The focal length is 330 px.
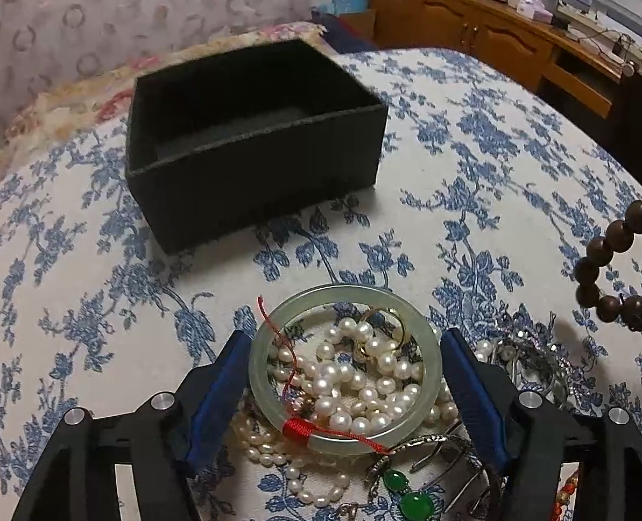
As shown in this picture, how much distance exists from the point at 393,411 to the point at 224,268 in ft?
0.34

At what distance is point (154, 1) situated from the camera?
1228mm

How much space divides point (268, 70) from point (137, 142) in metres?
0.12

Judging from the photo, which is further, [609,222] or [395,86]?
[395,86]

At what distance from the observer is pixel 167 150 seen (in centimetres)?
21.4

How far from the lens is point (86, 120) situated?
2.562 ft

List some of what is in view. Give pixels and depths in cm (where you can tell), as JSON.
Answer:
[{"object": "open black box", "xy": [251, 185], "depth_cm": 15.4}, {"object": "pale green jade bangle", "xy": [343, 298]}, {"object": "sideboard", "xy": [509, 29], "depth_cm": 91.9}, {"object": "blue-flowered bedspread", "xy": [482, 185], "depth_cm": 19.9}, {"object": "tangled silver chain", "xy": [536, 363]}]

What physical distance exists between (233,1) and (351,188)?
2.02m

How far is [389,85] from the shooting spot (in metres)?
0.28

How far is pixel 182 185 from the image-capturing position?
13.5 cm

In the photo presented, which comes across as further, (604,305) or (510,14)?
(510,14)

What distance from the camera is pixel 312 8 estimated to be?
1631mm

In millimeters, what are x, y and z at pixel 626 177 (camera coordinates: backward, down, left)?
(-227, -85, -317)

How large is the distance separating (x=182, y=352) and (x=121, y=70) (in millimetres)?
1345

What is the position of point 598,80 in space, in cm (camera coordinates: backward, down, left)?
(-76.9, -67.5, -102.9)

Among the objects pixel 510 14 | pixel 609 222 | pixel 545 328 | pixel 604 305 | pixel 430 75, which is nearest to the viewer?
pixel 604 305

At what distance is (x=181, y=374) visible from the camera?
13.1 centimetres

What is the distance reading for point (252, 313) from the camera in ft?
0.49
